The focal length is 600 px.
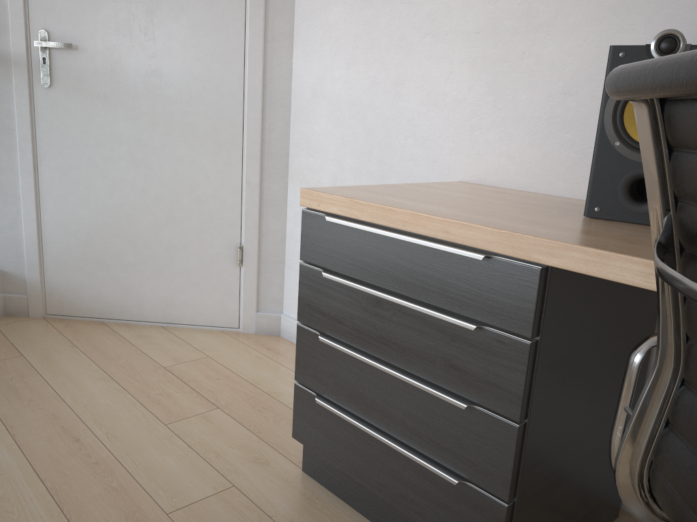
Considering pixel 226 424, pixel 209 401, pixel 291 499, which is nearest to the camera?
pixel 291 499

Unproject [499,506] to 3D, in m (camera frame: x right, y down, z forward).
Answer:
(0.27, 0.44, 1.07)

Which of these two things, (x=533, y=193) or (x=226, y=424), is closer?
(x=533, y=193)

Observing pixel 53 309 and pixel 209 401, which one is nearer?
pixel 209 401

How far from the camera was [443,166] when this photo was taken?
1.82 meters

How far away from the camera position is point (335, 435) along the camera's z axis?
1.40 m

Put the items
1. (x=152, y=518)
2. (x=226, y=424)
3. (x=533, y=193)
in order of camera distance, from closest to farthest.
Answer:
(x=152, y=518) < (x=533, y=193) < (x=226, y=424)

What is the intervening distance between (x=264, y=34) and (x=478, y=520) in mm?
1849

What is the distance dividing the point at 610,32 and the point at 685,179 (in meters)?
0.94

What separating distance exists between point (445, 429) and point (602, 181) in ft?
1.87

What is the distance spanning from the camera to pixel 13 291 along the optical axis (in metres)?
2.55

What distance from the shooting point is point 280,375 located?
84.8 inches

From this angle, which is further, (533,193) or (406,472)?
(533,193)

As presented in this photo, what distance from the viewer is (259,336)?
2510mm

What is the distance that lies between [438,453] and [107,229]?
1.81m

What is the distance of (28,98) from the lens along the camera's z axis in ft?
7.72

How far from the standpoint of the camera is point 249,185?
240cm

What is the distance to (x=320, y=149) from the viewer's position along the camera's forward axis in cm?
223

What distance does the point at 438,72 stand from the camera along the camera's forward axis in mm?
1795

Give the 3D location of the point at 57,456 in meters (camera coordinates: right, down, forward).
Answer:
(-0.76, 0.51, 1.59)

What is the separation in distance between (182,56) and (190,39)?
2.8 inches

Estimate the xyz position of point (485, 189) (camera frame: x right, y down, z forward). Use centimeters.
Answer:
(37, -19, 161)

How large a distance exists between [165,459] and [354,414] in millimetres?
598
